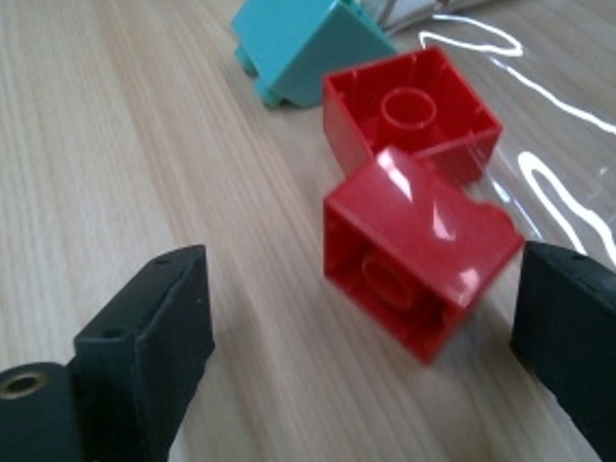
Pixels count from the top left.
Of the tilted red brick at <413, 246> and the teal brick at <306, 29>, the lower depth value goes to the tilted red brick.
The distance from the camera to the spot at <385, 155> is 90 millimetres.
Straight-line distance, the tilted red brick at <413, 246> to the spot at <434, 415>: 39 millimetres.
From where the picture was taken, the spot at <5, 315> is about 110 millimetres away.
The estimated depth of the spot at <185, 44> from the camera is 157 millimetres.
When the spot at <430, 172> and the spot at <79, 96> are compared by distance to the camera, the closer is the spot at <430, 172>.
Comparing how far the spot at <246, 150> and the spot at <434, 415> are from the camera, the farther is the spot at <246, 150>.
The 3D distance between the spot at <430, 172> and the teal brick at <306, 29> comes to 56 millimetres.
